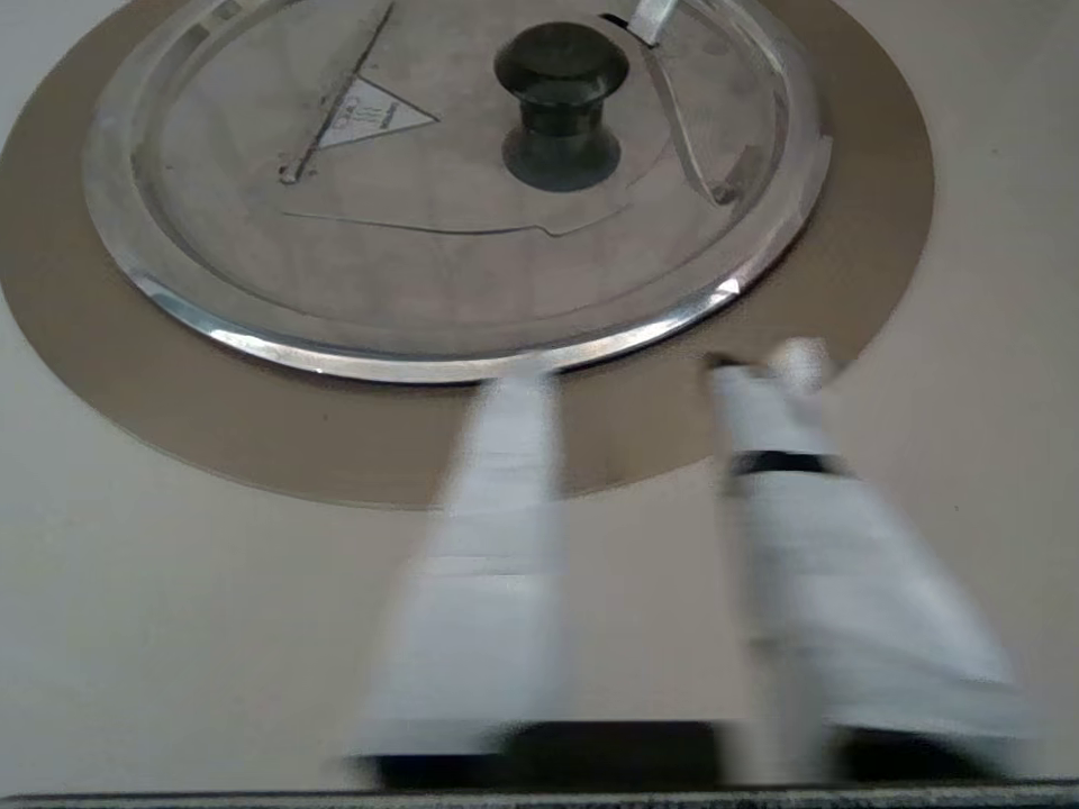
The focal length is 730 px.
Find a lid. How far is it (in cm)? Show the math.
Location: (435, 248)
Edges: (84, 192), (819, 192)
Size in the image = 819 − 84 = 735 px
Physical size ≈ 22.9 cm
Depth = focal length × physical size / size in the image = 730 × 22.9 / 735 = 22.7 cm
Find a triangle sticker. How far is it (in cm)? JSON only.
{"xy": [368, 112], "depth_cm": 25.1}
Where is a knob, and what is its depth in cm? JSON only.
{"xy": [562, 102], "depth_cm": 22.6}
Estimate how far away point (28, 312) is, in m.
0.203
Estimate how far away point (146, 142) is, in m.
0.240
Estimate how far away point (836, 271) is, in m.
0.211
